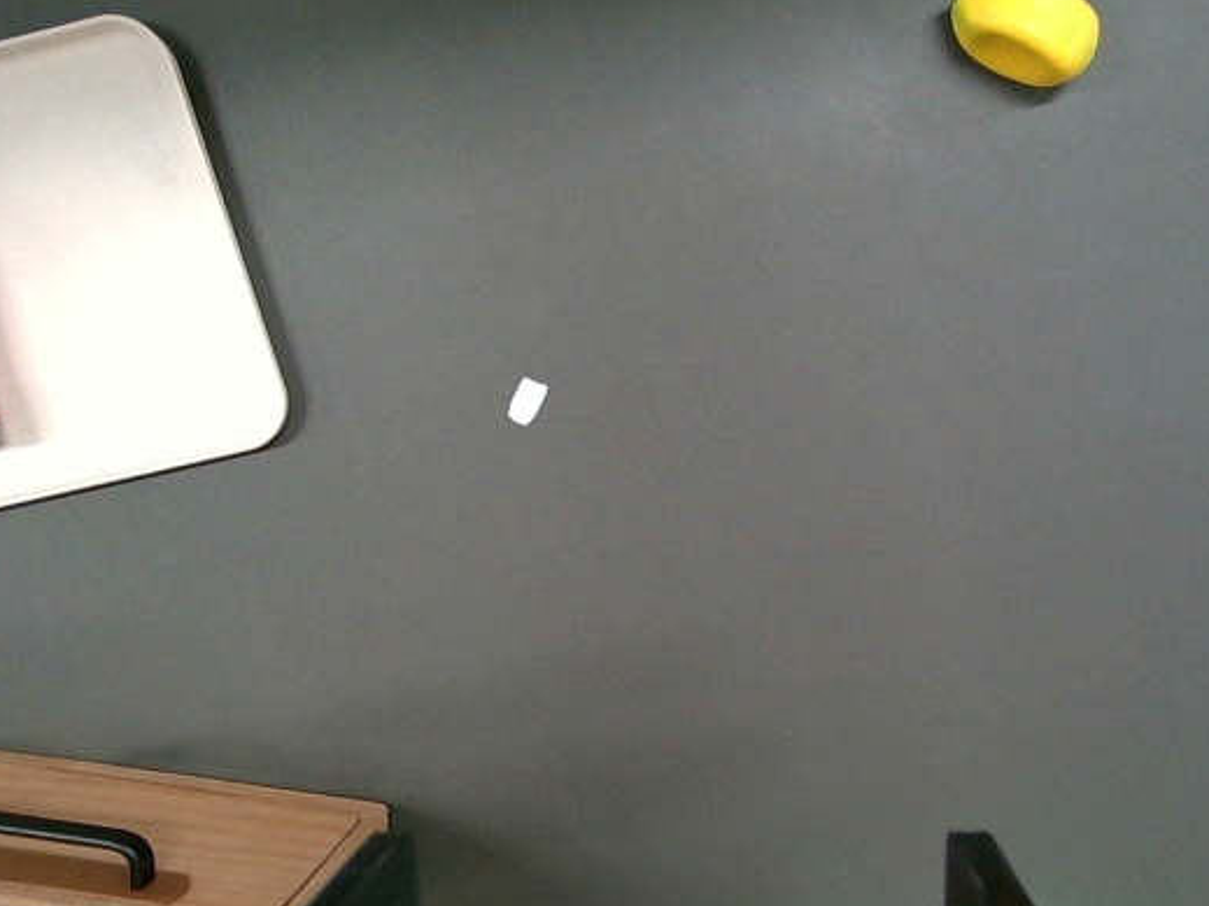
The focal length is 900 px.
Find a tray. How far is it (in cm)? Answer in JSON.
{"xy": [89, 262], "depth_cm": 57.3}
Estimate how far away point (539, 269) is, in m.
0.577
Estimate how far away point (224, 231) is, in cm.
56.9
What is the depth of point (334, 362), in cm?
58.9
